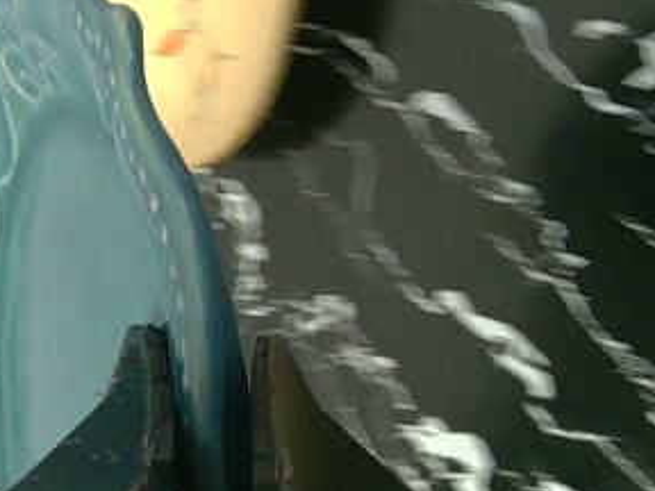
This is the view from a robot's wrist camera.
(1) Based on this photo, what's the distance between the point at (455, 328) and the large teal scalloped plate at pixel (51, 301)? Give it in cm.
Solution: 15.9
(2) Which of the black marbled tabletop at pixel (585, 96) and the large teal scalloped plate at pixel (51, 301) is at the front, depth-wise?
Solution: large teal scalloped plate
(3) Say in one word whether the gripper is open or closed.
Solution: Closed
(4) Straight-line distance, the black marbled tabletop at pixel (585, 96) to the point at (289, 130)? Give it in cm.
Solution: 13.5
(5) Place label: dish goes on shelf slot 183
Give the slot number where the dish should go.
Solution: Slot 183
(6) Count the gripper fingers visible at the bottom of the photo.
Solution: Two fingers
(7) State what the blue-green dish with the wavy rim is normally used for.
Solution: It is normally used for holding or serving food.
